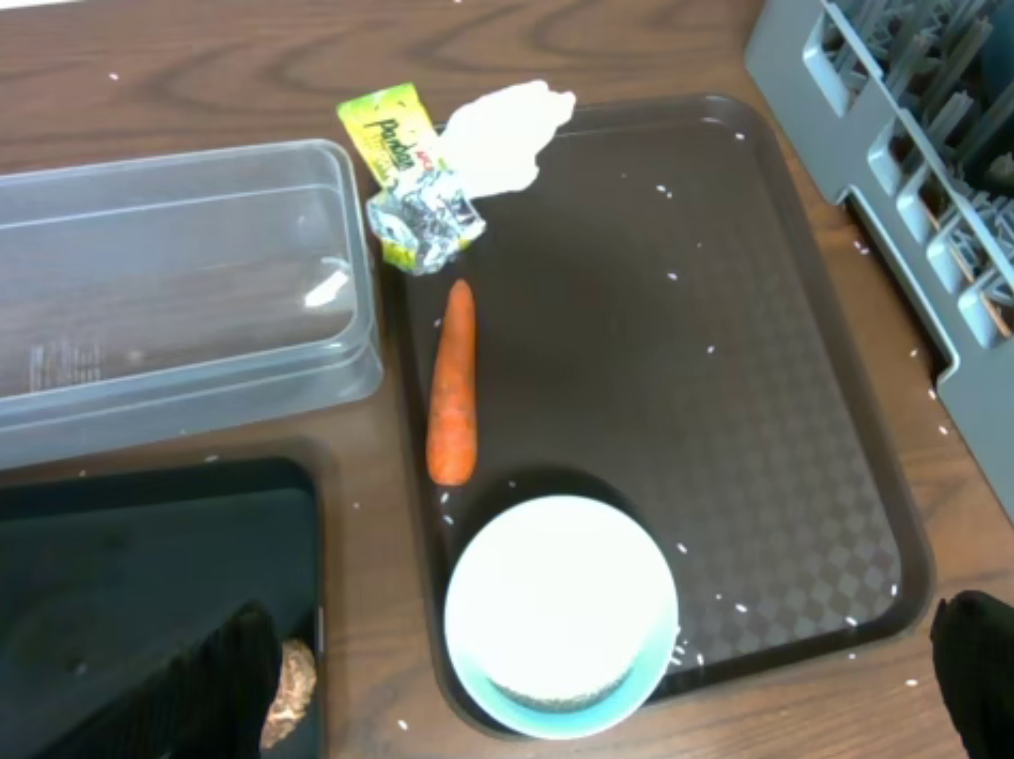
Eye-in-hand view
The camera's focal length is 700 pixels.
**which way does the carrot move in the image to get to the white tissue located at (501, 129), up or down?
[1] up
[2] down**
[1]

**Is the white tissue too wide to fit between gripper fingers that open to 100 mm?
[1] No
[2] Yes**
[1]

